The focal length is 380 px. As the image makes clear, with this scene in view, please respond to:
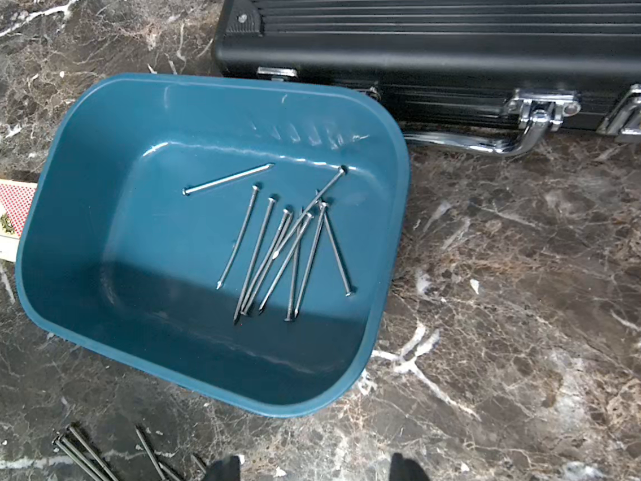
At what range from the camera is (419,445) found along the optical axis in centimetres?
21.9

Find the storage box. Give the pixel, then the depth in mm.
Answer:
(66,260), 273 mm

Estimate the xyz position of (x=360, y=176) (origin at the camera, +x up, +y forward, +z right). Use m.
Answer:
(0.040, 0.262, 0.027)

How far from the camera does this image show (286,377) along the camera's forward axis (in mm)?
231

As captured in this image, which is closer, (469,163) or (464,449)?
(464,449)

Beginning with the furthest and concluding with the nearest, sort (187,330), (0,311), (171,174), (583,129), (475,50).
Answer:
(0,311)
(171,174)
(187,330)
(583,129)
(475,50)

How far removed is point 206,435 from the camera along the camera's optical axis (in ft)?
0.83

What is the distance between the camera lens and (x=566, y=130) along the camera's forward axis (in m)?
0.23

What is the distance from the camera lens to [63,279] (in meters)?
0.27

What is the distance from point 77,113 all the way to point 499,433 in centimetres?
33.2

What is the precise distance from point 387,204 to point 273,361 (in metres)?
0.12

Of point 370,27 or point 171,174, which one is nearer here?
point 370,27

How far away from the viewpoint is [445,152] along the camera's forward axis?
0.25 m

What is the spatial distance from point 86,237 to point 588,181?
346 millimetres

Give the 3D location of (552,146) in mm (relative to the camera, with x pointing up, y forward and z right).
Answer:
(53, 238, 140)

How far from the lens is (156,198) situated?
0.30 meters

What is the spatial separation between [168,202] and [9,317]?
0.584ft

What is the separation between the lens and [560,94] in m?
0.20
